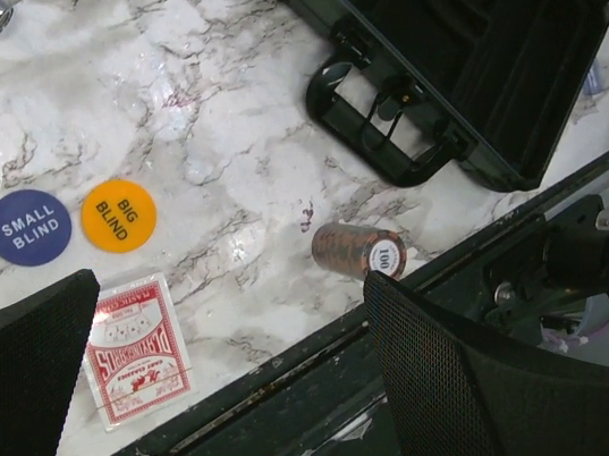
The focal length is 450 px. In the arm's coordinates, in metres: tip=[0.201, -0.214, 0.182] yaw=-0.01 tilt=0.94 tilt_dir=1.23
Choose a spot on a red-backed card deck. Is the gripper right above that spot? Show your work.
Red-backed card deck: at (138, 371)
Spot straight below the gripper: (138, 250)
Gap right in the picture ~ -0.002 m
Gap up in the picture ~ -0.078 m
Picture right, in the arm's axes = (cos(yaw), sin(yaw)) = (cos(-0.01), sin(-0.01)) = (1.000, -0.010)
Picture up, in the arm's axes = (-sin(yaw), cos(yaw)) = (0.010, 1.000)
Move = gap right * picture right + gap up * picture up = -0.002 * (1.000, -0.010) + (-0.078) * (0.010, 1.000) = (-0.003, -0.078) m
Goal = tip + move = (0.201, -0.214) + (-0.003, -0.078) = (0.198, -0.292) m
Length of the move = sqrt((-0.003)**2 + (-0.078)**2) = 0.078 m
Lined up (within 0.02 m)? 0.078 >= 0.02, so no
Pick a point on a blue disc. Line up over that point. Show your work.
Blue disc: at (27, 224)
Spot straight below the gripper: (138, 250)
Gap right in the picture ~ -0.068 m
Gap up in the picture ~ 0.018 m
Picture right, in the arm's axes = (cos(yaw), sin(yaw)) = (cos(-0.01), sin(-0.01)) = (1.000, -0.010)
Picture up, in the arm's axes = (-sin(yaw), cos(yaw)) = (0.010, 1.000)
Move = gap right * picture right + gap up * picture up = -0.068 * (1.000, -0.010) + 0.018 * (0.010, 1.000) = (-0.068, 0.019) m
Goal = tip + move = (0.201, -0.214) + (-0.068, 0.019) = (0.133, -0.195) m
Length of the move = sqrt((-0.068)**2 + 0.019**2) = 0.071 m
Lined up before moving (within 0.02 m)? 0.071 >= 0.02, so no
